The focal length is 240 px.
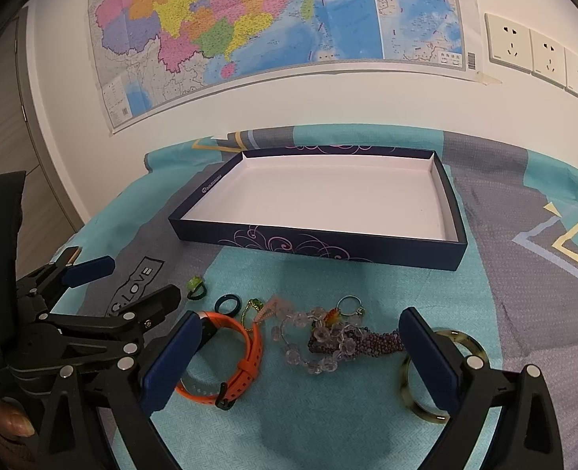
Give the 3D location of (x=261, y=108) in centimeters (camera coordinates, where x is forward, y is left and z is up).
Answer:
(40.9, 5.2, 23.7)

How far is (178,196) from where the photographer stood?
1.210 ft

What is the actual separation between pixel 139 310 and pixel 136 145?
67.1 cm

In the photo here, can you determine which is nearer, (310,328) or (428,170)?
(310,328)

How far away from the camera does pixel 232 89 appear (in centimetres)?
40.0

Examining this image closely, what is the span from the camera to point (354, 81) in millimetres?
323

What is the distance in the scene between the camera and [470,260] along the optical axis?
0.169m

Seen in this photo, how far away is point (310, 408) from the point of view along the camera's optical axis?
115 millimetres

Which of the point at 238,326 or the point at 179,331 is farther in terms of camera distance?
the point at 238,326

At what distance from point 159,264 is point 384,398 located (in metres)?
0.252

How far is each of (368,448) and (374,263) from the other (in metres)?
0.142

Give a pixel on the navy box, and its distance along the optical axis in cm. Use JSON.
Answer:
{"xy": [317, 248], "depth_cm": 20.3}

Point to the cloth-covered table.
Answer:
(535,288)

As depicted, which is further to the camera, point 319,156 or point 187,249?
point 319,156

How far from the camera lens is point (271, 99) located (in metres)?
0.391

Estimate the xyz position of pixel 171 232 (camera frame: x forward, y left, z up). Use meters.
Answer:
(0.290, 0.153, 0.005)

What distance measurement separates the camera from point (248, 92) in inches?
15.54

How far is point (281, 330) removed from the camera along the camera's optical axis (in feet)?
0.531

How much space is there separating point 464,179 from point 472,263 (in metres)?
0.153
